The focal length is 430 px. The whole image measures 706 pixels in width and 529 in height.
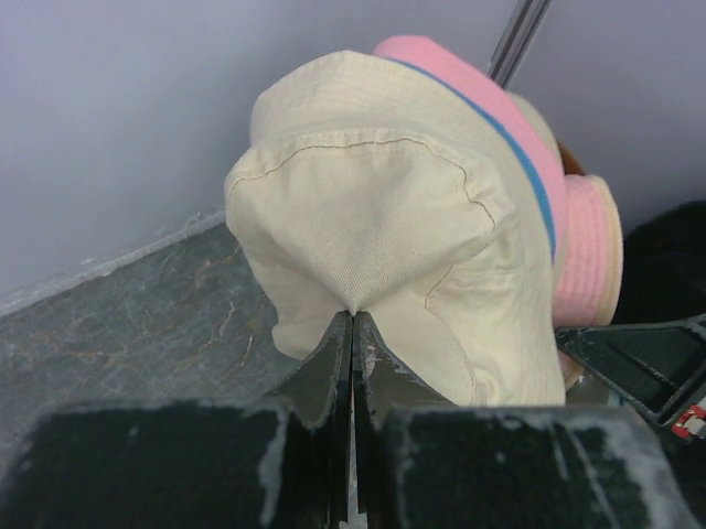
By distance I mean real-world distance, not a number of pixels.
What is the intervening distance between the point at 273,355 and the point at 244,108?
0.834 ft

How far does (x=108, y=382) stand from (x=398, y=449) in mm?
478

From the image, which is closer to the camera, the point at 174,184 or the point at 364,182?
the point at 364,182

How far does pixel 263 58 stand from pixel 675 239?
1.512 ft

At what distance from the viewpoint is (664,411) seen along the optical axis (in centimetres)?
25.7

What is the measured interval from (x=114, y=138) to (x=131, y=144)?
0.055ft

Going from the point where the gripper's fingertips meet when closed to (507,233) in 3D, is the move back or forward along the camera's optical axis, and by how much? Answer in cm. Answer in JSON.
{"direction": "forward", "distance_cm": 4.2}

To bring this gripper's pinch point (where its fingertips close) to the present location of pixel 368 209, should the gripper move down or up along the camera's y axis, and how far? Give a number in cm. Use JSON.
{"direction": "up", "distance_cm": 3.9}

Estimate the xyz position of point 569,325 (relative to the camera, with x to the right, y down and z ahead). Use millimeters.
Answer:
(163, 48, 332)

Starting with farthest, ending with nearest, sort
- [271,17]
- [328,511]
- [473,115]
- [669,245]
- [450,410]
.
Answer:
[669,245]
[271,17]
[473,115]
[328,511]
[450,410]

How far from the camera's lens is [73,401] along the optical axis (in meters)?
0.412

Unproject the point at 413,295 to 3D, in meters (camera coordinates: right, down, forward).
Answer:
(0.020, 0.012, 0.160)

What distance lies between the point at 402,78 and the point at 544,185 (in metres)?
0.121

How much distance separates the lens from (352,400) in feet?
0.274

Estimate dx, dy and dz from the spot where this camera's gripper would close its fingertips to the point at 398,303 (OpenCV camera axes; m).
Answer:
(0.016, -0.005, 0.006)

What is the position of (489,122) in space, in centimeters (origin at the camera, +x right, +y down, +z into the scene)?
(7.5, -8.1, 24.7)

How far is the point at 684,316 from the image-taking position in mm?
409

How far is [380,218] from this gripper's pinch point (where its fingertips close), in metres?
0.037

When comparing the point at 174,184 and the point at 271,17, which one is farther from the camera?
the point at 174,184

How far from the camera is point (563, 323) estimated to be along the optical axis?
332 mm

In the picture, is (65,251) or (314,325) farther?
(65,251)

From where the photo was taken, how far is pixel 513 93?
2.218 ft

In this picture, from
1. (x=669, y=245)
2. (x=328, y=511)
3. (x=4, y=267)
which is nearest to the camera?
(x=328, y=511)

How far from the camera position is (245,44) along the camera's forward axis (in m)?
0.368

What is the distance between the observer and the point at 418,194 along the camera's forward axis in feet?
0.523

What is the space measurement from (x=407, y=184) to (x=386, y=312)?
4.8 cm

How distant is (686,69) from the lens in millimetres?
476
